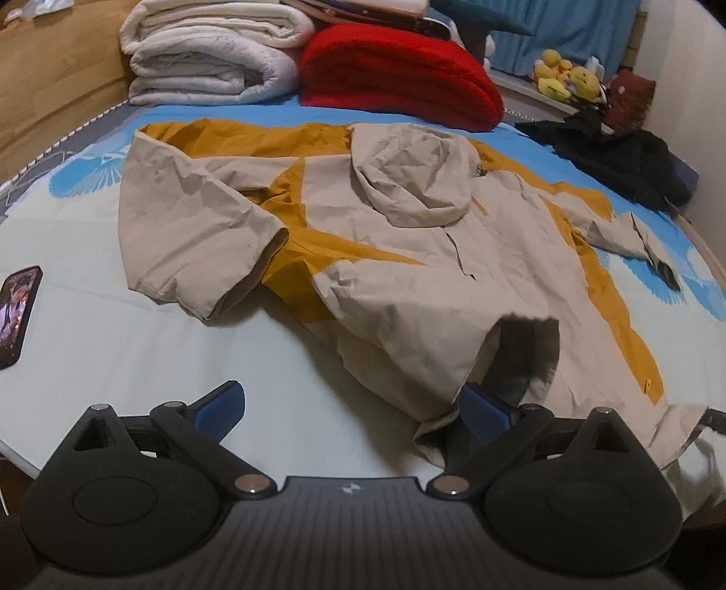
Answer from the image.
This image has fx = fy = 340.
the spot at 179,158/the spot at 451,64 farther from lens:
The spot at 451,64
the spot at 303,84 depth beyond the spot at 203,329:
49.5 cm
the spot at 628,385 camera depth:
28.3 cm
